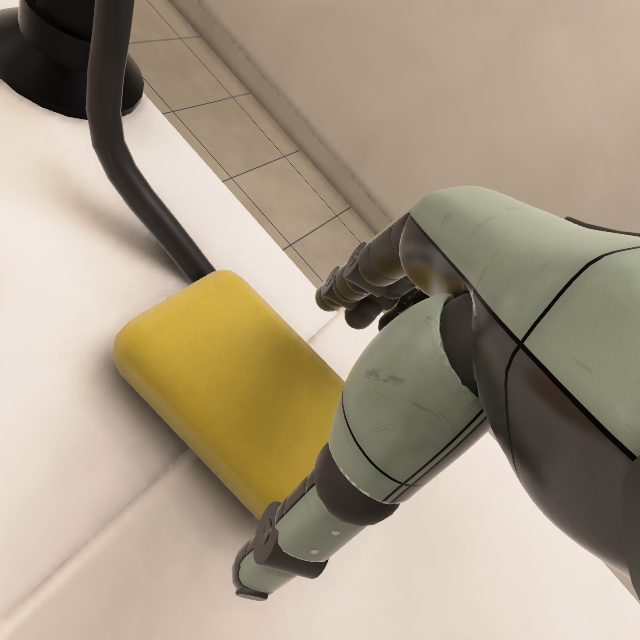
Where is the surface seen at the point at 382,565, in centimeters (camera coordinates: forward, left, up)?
(24.7, -3.3, -12.9)

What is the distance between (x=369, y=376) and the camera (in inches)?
3.79

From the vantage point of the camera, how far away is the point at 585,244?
0.07m

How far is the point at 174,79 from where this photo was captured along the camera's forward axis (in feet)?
5.47

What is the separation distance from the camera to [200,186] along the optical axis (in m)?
0.31

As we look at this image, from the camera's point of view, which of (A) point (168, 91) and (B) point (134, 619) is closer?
(B) point (134, 619)

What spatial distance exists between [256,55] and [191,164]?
1.73m

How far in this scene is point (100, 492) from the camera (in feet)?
0.65

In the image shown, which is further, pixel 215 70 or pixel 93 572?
pixel 215 70

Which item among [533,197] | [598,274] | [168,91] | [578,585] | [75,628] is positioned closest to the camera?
[598,274]

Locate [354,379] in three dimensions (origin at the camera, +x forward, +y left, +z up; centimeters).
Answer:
(10.1, -0.7, -1.3)

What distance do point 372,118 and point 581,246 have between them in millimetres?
1733

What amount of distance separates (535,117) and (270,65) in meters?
0.98

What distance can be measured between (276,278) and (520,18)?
4.543ft

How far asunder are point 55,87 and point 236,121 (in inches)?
62.74

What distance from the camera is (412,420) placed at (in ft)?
0.30

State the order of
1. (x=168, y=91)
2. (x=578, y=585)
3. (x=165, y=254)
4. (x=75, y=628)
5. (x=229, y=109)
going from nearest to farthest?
(x=75, y=628) < (x=165, y=254) < (x=578, y=585) < (x=168, y=91) < (x=229, y=109)

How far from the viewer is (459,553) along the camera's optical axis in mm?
276

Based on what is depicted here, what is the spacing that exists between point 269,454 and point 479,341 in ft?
0.47

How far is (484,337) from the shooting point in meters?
0.08

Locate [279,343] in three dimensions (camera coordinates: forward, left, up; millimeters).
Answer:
(235, 20, -12)

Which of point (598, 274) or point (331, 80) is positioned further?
point (331, 80)

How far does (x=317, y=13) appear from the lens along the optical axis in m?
1.58
